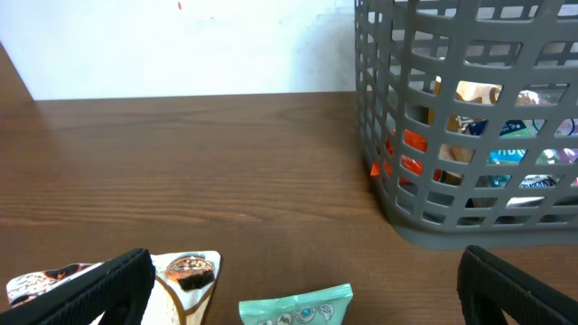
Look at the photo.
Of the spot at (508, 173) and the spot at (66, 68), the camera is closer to the spot at (508, 173).
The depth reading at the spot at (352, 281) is 26cm.
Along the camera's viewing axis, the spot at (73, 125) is 51cm out.
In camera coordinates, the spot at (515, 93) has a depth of 16cm.
